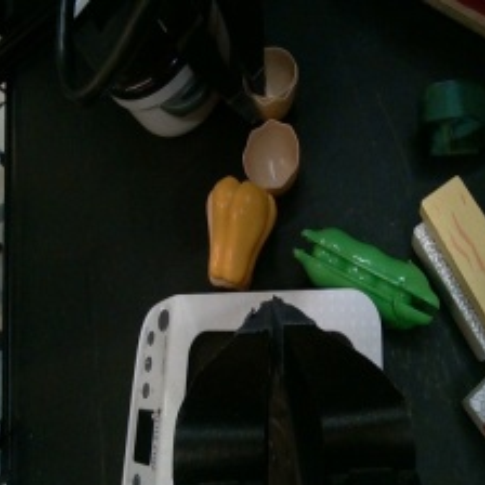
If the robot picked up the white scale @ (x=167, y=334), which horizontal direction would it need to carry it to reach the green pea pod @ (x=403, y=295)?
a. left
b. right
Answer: b
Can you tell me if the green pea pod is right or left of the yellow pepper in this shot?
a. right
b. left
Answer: a
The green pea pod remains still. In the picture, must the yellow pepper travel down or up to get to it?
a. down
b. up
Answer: a
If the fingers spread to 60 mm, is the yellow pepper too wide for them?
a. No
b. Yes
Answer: a
